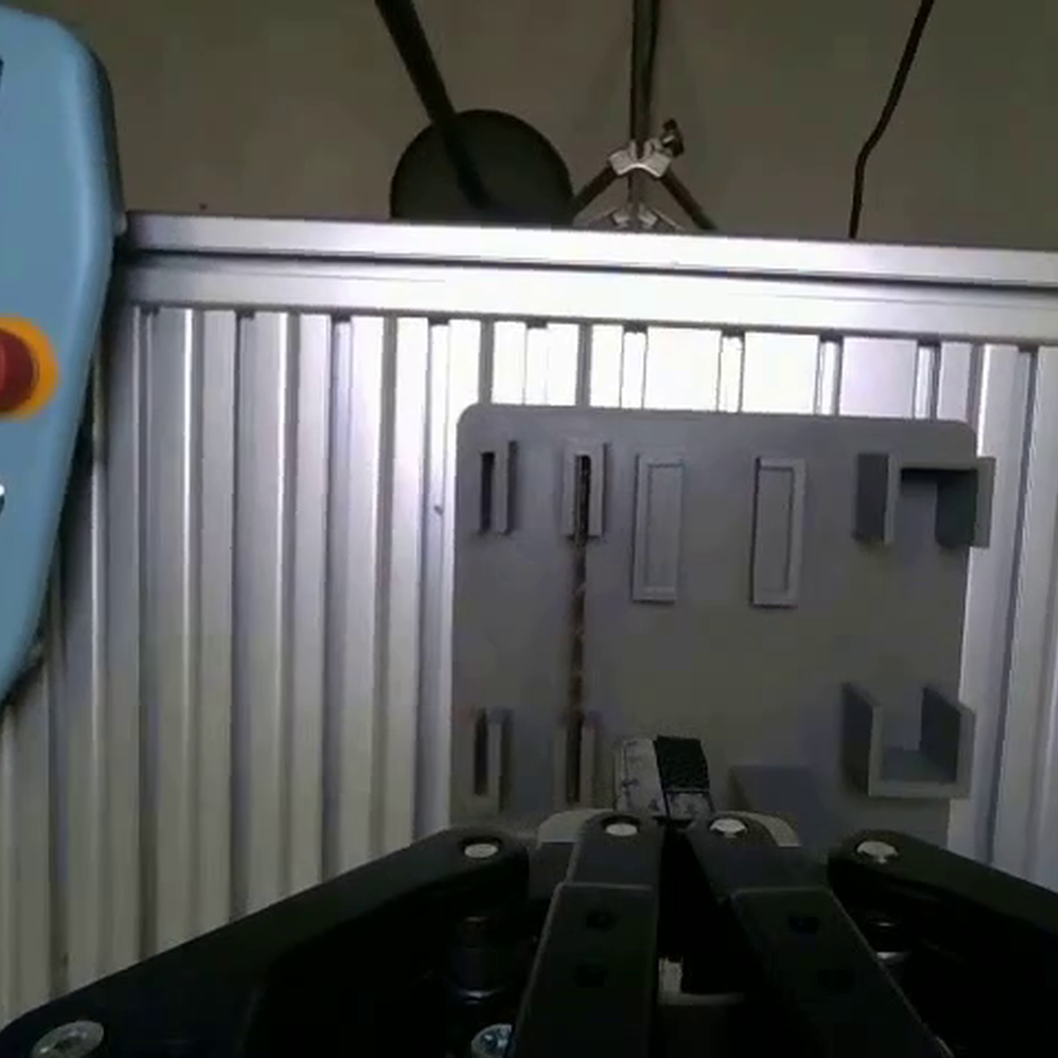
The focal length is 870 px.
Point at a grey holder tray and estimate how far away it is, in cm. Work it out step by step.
Pixel: (774, 567)
Endpoints: (455, 611), (962, 626)
Size in pixels = √((962 − 455)² + (626 − 611)²) = 507 px
Real size ≈ 20.5 cm
Distance from the camera = focal length × real size / size in pixels = 870 × 20.5 / 507 = 35.2 cm
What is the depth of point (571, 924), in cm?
9.2
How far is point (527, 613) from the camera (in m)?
0.353
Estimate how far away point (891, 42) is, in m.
1.070
